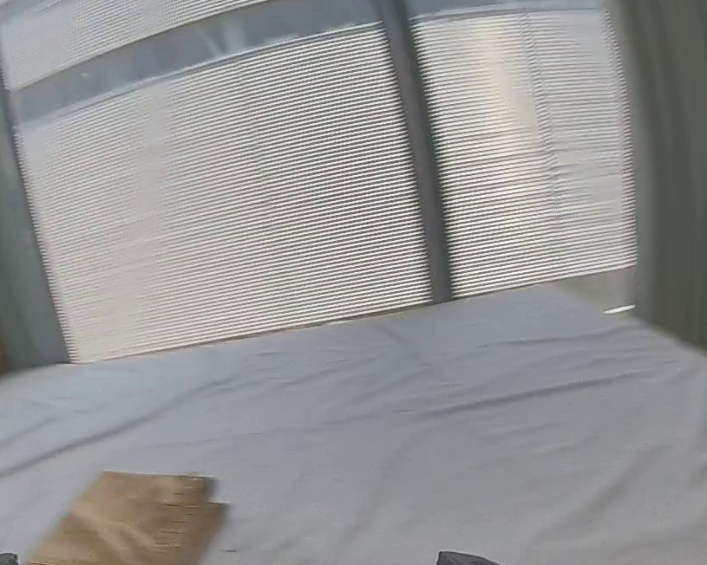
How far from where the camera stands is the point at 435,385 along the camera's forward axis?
2.978ft

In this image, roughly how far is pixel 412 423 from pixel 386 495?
0.202 m

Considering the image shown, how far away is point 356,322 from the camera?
55.79 inches

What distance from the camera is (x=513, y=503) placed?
20.91 inches

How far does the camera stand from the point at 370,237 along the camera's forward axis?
157.3cm

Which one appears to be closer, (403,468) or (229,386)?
(403,468)

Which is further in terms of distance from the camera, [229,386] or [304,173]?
[304,173]

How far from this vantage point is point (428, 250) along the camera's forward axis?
1.557 m

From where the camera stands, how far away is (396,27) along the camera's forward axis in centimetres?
137.1

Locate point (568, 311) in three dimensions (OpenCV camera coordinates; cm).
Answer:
(59.8, 6.9, 124.1)

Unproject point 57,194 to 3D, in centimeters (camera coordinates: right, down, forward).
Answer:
(-105.8, -35.3, 140.5)

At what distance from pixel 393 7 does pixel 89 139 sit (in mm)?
1121

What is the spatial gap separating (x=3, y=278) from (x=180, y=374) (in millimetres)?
806

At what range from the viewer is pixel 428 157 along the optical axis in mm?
1453

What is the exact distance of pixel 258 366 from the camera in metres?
1.145

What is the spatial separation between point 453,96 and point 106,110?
1.176 meters

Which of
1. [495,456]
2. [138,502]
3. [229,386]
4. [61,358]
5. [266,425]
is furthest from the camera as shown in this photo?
[61,358]

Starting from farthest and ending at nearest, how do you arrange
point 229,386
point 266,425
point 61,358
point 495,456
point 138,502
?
point 61,358 > point 229,386 > point 266,425 > point 495,456 > point 138,502

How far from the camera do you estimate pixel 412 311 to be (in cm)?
144.7

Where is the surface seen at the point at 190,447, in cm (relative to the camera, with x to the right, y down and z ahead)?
(-29.1, 30.5, 75.3)

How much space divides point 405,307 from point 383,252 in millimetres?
208

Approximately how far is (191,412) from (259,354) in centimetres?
36.0

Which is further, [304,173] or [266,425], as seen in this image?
[304,173]
